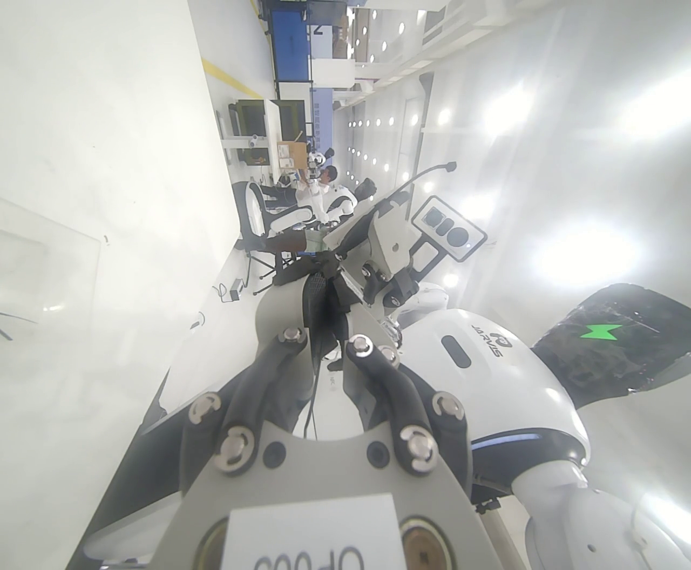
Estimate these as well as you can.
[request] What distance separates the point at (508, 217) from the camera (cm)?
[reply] 383.1 cm
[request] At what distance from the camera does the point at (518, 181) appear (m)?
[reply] 3.628 m
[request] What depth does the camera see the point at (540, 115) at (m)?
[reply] 3.263 m
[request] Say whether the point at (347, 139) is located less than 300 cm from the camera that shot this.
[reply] No
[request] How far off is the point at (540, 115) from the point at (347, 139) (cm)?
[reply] 429.2 cm
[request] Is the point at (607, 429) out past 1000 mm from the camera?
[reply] Yes
